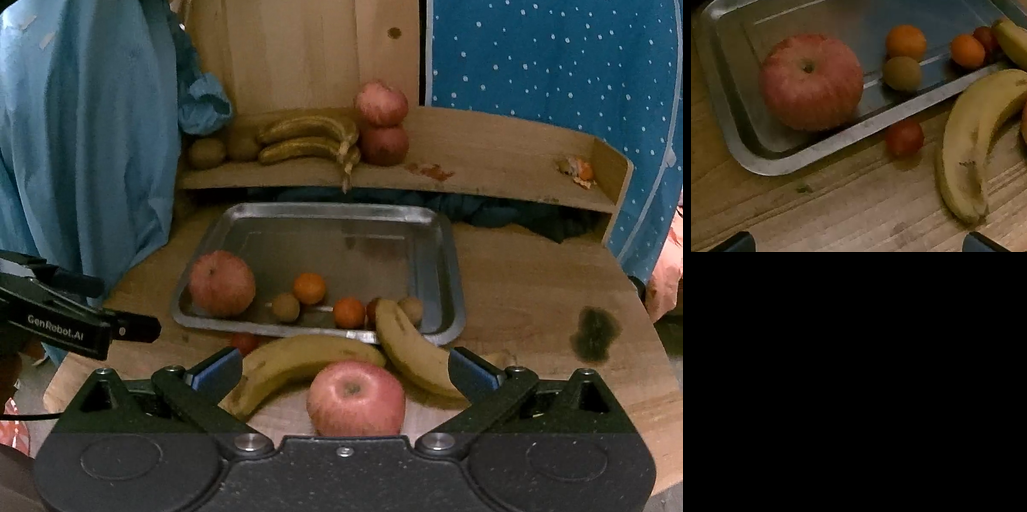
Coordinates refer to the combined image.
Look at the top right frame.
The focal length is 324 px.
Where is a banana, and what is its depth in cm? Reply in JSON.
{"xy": [974, 142], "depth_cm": 18.5}
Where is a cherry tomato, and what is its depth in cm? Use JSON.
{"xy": [904, 137], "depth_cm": 20.0}
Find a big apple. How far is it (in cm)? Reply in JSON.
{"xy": [811, 82], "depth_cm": 17.8}
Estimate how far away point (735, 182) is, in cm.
20.6
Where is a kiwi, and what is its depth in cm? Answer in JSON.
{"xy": [902, 73], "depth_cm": 22.3}
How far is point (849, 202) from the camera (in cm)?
19.9
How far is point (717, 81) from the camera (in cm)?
22.3
